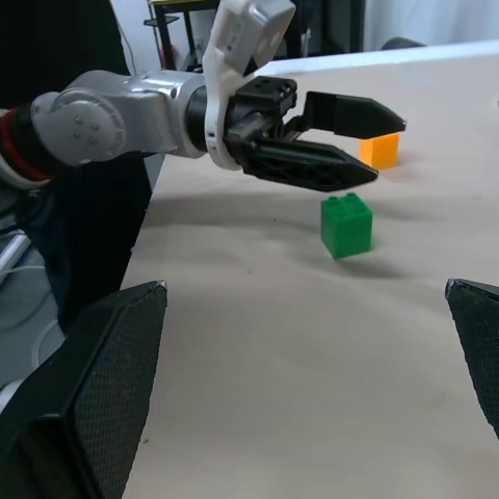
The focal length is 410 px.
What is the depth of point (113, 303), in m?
0.079
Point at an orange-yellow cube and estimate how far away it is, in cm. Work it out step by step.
Pixel: (379, 151)
Edge pixels: (359, 151), (398, 151)
Span in pixels = 398 - 359 = 39 px
Real span ~ 4.0 cm
Distance = focal length * real span / span in pixels = 410 * 4.0 / 39 = 42.1 cm
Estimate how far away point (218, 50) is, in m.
0.248
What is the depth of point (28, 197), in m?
0.337
